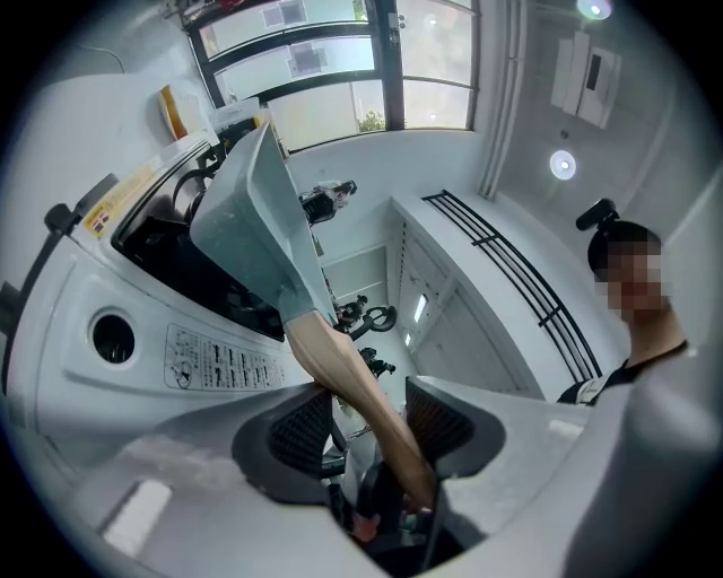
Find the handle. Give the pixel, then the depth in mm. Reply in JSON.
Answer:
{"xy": [339, 362], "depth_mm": 80}

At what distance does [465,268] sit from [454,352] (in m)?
1.88

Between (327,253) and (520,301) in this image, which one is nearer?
(520,301)

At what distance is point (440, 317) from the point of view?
3236 millimetres

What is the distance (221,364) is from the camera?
0.319ft

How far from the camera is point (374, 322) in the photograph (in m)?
0.89

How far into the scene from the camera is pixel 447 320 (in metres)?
2.98

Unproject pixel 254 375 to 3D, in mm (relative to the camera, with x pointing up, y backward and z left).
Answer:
(-75, -128, 98)

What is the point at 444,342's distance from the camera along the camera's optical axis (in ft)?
10.87

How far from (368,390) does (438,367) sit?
14.959 feet

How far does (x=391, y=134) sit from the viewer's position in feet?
6.69

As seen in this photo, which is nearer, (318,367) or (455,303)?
(318,367)

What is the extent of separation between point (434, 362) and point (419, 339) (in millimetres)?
729

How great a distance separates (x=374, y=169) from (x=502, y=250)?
7.884 ft

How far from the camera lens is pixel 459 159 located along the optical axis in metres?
2.54

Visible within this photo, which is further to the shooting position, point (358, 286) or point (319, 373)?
point (358, 286)

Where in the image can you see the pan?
[255, 215]

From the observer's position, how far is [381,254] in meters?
3.90

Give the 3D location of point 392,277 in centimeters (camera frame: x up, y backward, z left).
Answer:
(39.6, -461.9, -77.8)
